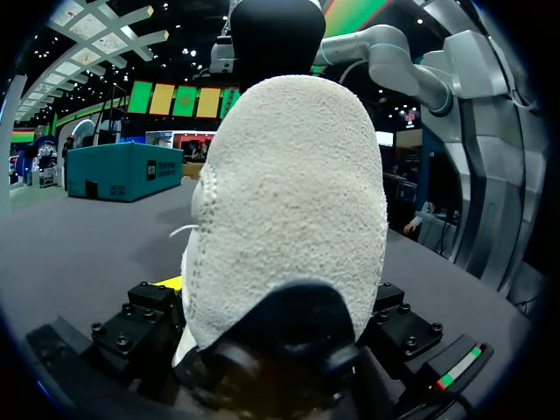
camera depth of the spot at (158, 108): 394.0cm.
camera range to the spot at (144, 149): 36.6cm.
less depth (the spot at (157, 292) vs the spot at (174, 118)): The spot at (157, 292).
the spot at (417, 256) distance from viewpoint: 22.3cm.
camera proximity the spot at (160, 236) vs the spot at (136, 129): The spot at (160, 236).
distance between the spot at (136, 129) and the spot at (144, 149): 547.3cm.
